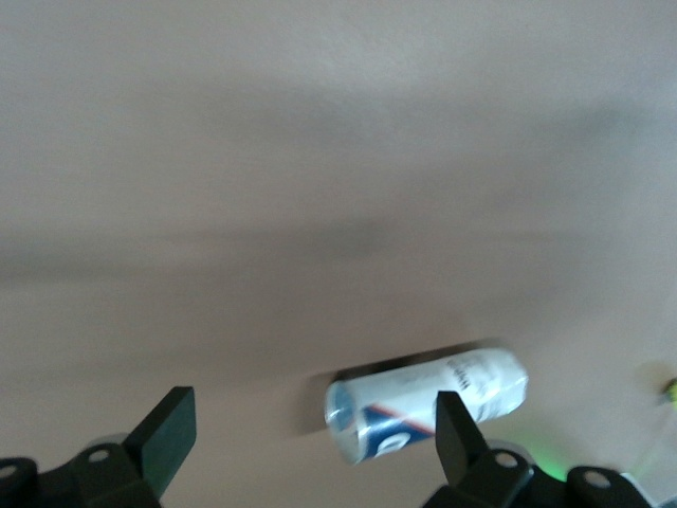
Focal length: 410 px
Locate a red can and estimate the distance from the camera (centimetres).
I don't see a red can.
